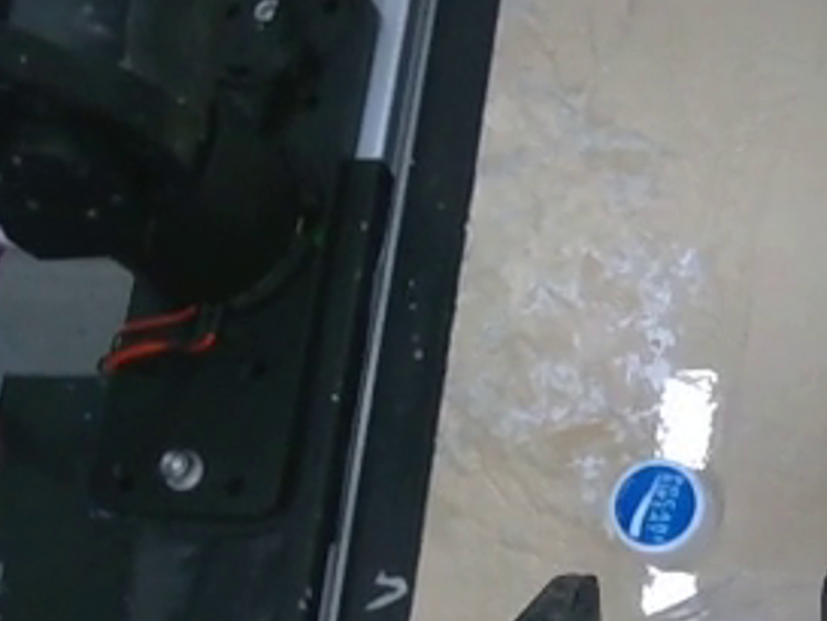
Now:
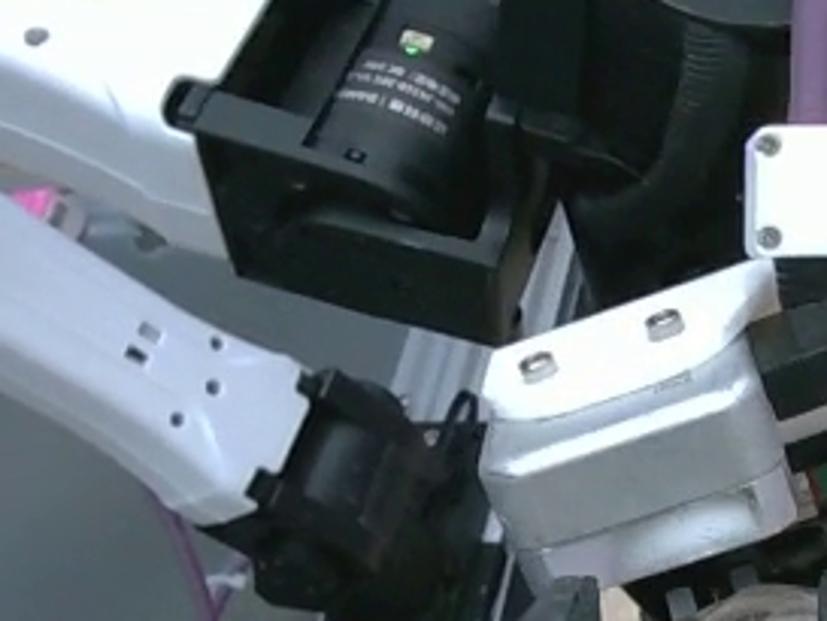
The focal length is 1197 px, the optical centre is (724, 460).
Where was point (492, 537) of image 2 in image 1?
[370, 151]
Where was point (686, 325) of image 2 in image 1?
moved
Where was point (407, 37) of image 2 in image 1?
moved
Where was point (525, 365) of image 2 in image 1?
moved
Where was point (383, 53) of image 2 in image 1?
moved
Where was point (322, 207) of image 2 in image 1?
moved
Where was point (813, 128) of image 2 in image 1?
moved
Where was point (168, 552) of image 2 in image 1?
out of view
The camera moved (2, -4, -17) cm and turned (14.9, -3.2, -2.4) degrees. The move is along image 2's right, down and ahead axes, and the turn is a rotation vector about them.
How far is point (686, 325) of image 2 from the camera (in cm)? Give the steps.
Match in image 1: it moved, so can't triangulate
Depth ~ 17.0 cm
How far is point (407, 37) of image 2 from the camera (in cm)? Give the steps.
Match in image 1: it moved, so can't triangulate
Depth ~ 27.5 cm
